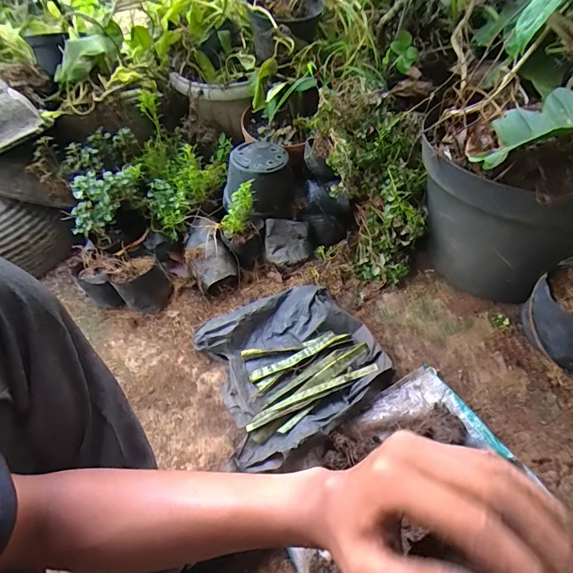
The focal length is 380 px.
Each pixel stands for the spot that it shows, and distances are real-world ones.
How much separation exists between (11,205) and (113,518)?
0.86 m

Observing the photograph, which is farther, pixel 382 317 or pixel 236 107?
pixel 236 107

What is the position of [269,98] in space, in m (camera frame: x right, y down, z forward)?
(-0.039, -0.432, 0.881)

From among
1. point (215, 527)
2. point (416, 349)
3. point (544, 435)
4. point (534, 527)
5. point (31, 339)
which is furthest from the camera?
point (416, 349)

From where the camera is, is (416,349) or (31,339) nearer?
(31,339)

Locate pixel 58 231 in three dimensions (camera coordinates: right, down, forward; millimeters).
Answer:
(-563, -135, 944)

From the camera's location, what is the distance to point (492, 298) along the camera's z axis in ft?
2.41

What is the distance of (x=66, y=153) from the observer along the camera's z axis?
86.4 cm

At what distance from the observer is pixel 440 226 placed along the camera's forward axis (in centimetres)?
68.7

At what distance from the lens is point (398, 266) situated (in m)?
0.79

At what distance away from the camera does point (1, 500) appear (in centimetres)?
24.9

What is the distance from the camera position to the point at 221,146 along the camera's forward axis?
1.00 meters

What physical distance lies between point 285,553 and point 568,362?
51.3cm

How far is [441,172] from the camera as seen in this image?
0.61 m

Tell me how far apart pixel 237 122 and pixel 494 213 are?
0.71 metres

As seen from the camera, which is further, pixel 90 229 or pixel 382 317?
pixel 90 229

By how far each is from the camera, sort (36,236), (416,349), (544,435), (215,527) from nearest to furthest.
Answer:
(215,527), (544,435), (416,349), (36,236)

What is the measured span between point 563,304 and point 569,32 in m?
0.40

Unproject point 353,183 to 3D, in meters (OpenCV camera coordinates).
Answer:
(0.142, -0.216, 0.807)

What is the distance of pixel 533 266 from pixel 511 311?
0.12 metres

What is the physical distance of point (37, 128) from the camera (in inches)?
32.80

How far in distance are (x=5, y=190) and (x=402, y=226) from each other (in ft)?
2.89

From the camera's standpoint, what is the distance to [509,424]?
0.58m
